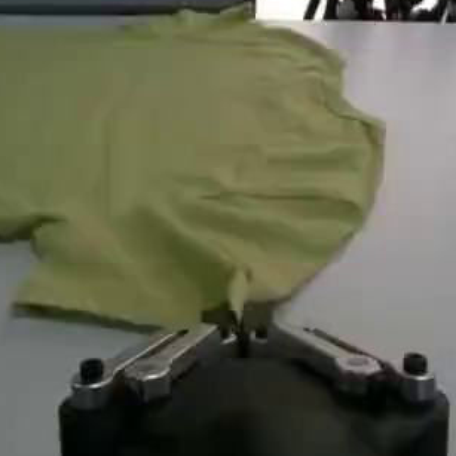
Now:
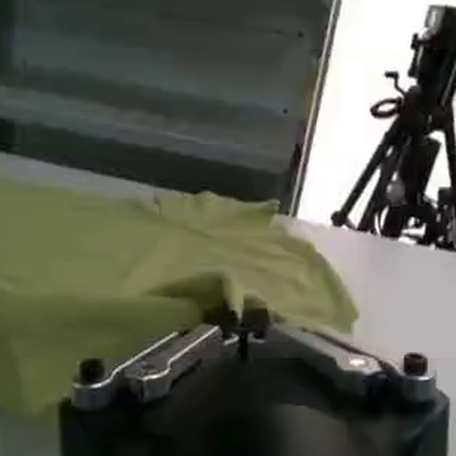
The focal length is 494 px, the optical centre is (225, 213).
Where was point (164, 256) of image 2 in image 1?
[167, 58]
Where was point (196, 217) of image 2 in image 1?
[182, 30]
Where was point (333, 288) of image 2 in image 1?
[319, 54]
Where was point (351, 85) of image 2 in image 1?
out of view
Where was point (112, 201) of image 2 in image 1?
[100, 30]
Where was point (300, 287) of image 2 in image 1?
[291, 59]
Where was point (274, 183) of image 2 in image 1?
hidden
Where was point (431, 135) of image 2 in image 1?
out of view
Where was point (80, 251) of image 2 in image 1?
[94, 66]
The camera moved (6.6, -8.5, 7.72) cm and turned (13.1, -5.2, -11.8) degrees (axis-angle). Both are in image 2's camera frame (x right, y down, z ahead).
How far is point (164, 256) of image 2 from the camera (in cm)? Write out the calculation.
In image 1: (167, 58)
Lens distortion: small
Without the rotation = (167, 58) rotated by (-13.1, 5.2, 11.8) degrees = (234, 172)
Parallax in y = 172 − 256 = -84 px
Pixels from centre = 172 − 213 = -41 px
Depth = (focal length × move down − pixels from centre × move ahead) ÷ parallax = (494 × (-8.5) − (-41) × 7.72) ÷ (-84) = (-4199 − (-316.52)) ÷ (-84) = -3882.48 ÷ (-84) = 46.2 cm
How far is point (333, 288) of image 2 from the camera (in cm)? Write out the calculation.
In image 1: (319, 54)
Lens distortion: small
Without the rotation = (319, 54) rotated by (-13.1, 5.2, 11.8) degrees = (380, 195)
Parallax in y = 195 − 288 = -93 px
Pixels from centre = 195 − 213 = -18 px
Depth = (focal length × move down − pixels from centre × move ahead) ÷ parallax = (494 × (-8.5) − (-18) × 7.72) ÷ (-93) = (-4199 − (-138.96)) ÷ (-93) = -4060.04 ÷ (-93) = 43.7 cm
